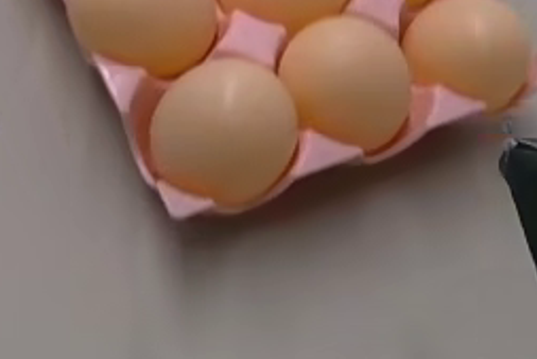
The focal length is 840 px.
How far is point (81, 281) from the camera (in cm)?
23.0
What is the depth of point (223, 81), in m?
0.23
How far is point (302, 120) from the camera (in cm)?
23.8
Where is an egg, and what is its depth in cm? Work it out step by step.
Position in the image: (221, 126)
Edge pixels: (159, 107), (293, 152)
Span in the image = √((293 - 159)² + (152 - 107)²) = 141 px
Actual span ≈ 3.9 cm
Depth = focal length × actual span / span in the image = 840 × 3.9 / 141 = 23.2 cm
